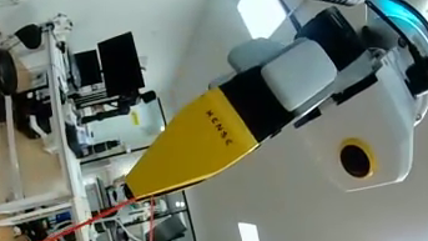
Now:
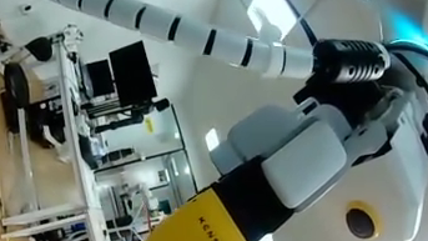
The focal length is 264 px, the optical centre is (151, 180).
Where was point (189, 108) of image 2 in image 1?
[175, 101]
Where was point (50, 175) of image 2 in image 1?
[36, 166]
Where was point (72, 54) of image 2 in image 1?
[61, 43]
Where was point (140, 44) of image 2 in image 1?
[129, 35]
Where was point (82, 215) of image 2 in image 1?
[68, 204]
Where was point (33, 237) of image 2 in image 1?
[17, 227]
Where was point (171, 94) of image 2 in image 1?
[158, 87]
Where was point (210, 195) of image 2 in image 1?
[216, 92]
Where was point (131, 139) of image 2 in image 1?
[117, 130]
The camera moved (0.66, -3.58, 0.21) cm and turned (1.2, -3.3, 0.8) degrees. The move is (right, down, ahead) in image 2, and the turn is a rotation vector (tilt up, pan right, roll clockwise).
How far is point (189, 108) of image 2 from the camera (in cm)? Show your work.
Same point in image 1: (175, 101)
Lens distortion: small
Corrected for the turn = (175, 101) rotated by (-1.2, 3.3, -0.8) degrees = (189, 106)
Parallax in y = 106 - 108 = -2 px, too small to triangulate
Estimated depth ~ 541.8 cm
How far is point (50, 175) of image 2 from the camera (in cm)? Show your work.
Same point in image 1: (36, 166)
Lens distortion: too large to triangulate
Estimated depth ~ 330.8 cm
